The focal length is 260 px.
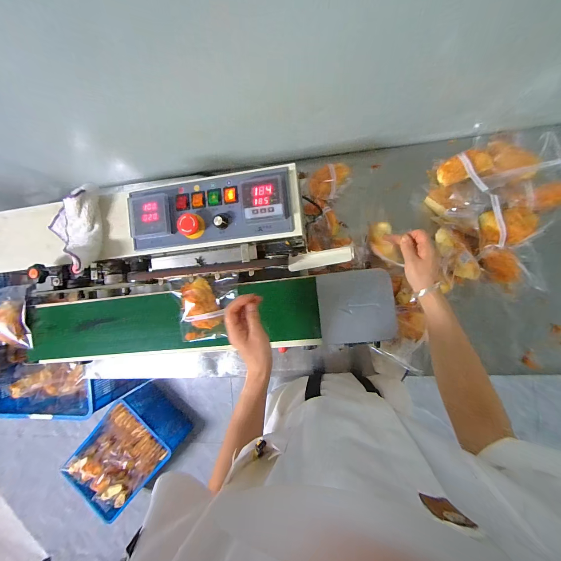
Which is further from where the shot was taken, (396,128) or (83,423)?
(83,423)

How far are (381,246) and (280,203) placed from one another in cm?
27.9

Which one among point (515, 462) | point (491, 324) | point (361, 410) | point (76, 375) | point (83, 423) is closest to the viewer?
point (515, 462)

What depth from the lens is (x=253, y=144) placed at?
2.332 ft

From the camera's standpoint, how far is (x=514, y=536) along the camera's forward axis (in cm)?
19.5

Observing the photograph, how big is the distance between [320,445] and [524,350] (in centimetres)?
61.8

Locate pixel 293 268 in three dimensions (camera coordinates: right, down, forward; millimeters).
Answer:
(26, -24, 537)

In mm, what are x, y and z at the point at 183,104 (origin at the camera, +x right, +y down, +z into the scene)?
(-346, -632, 938)

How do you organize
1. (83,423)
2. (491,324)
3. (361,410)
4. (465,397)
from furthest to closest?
(83,423)
(491,324)
(465,397)
(361,410)

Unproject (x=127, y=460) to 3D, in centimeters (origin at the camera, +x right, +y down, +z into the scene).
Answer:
(-79.5, 93.4, 136.1)

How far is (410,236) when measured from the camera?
1.612ft

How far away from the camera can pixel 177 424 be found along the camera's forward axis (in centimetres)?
138.1

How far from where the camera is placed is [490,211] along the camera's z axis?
23.49 inches

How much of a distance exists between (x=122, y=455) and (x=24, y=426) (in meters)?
0.598

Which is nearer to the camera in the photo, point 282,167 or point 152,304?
point 282,167

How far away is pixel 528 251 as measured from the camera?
0.617 metres

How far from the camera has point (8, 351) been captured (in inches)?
34.06

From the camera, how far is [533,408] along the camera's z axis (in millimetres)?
1259

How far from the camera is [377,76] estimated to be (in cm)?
58.8

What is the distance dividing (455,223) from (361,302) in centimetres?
29.5

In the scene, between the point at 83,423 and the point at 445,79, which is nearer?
the point at 445,79

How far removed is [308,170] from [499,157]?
437mm

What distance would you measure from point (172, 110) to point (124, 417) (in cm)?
138.6
